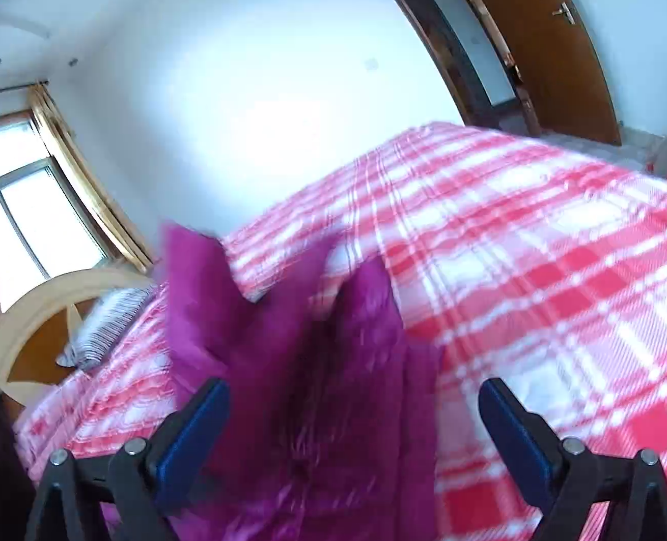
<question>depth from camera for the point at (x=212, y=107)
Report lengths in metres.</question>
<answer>1.955 m</answer>
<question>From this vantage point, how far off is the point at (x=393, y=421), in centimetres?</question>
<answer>18.7 cm</answer>
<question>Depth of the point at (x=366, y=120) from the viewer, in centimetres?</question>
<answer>203.1 cm</answer>
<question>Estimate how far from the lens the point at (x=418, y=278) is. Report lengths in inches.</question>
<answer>13.2 in</answer>
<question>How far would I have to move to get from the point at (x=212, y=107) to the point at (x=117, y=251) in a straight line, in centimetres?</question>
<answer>121.8 cm</answer>
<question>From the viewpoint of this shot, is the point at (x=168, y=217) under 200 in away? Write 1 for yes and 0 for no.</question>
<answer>1</answer>
